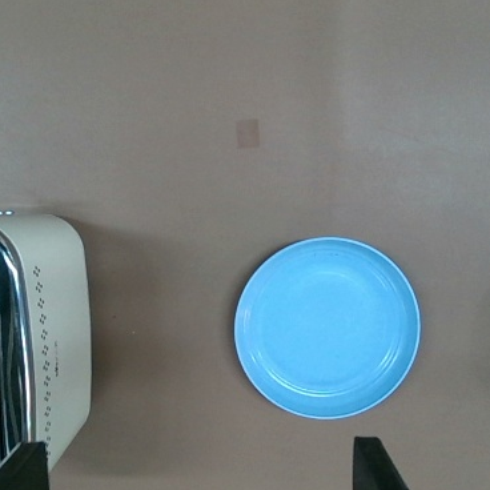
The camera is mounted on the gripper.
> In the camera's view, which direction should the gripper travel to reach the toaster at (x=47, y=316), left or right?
left
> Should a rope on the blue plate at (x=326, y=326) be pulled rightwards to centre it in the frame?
no
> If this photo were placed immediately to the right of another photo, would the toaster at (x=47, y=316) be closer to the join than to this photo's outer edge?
yes
